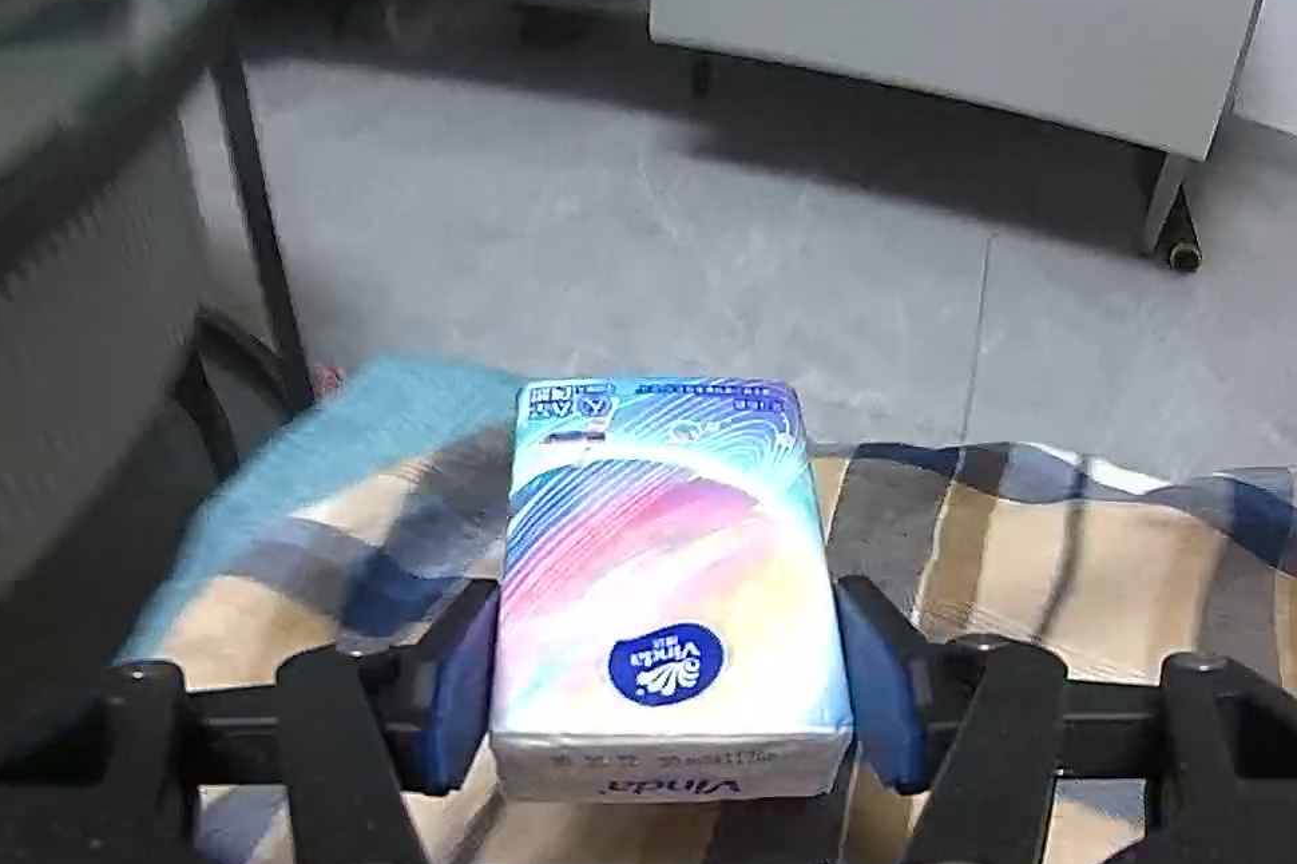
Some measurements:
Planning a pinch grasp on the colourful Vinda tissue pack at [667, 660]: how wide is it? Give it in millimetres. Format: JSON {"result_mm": 43}
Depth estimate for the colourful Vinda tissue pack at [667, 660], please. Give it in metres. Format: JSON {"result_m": 0.121}
